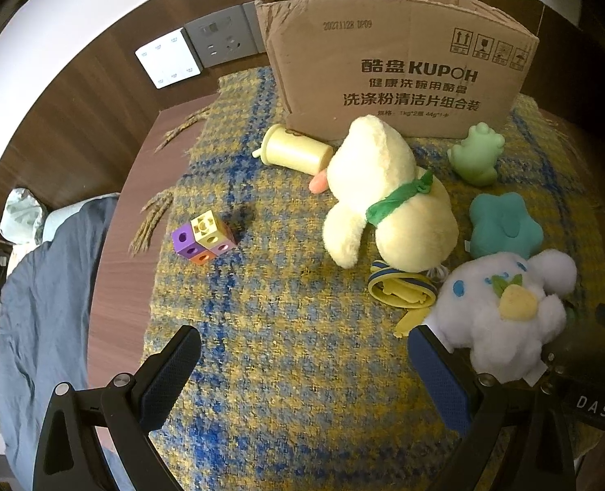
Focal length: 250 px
From the camera's point of view, which is nearer: the spot at x=216, y=280 or the white plush at x=503, y=306? Answer in a sentence.
Of the white plush at x=503, y=306 and the spot at x=216, y=280, the one nearer the lens is the white plush at x=503, y=306.

From the camera's point of view, which is nearer: the green frog at x=477, y=157 or the small wooden table at x=115, y=249? Answer in a sentence.
Of the small wooden table at x=115, y=249 and the green frog at x=477, y=157, the one nearer the lens is the green frog.

From the camera's point of view, which is nearer: the pale yellow cup at x=295, y=151 or the yellow plush duck at x=389, y=200? Answer in a sentence.
Of the yellow plush duck at x=389, y=200 and the pale yellow cup at x=295, y=151, the one nearer the lens is the yellow plush duck.

From the camera's point of view, which is nearer: the open cardboard box at x=397, y=69 or the spot at x=243, y=59? Answer in a sentence.
Of the spot at x=243, y=59 and the open cardboard box at x=397, y=69, the one nearer the lens is the open cardboard box at x=397, y=69.

From the camera's point of view, which is nearer: the spot at x=254, y=94 or the spot at x=303, y=259? Answer in a sentence.
Of the spot at x=303, y=259 and the spot at x=254, y=94, the one nearer the lens is the spot at x=303, y=259.

From the camera's point of view, which is nearer: the spot at x=368, y=402 or the spot at x=283, y=102? Answer in a sentence.
Of the spot at x=283, y=102 and the spot at x=368, y=402, the one nearer the lens is the spot at x=368, y=402.

what is distance of the teal star cushion at x=503, y=224 to the camera
No need to be exact. Answer in a sentence.
From where the picture was taken, the teal star cushion at x=503, y=224 is about 158 mm away.

What's the range from the camera to the spot at x=131, y=370? No need to be exact. Answer in a sentence.
Looking through the camera, the spot at x=131, y=370 is about 179 mm away.

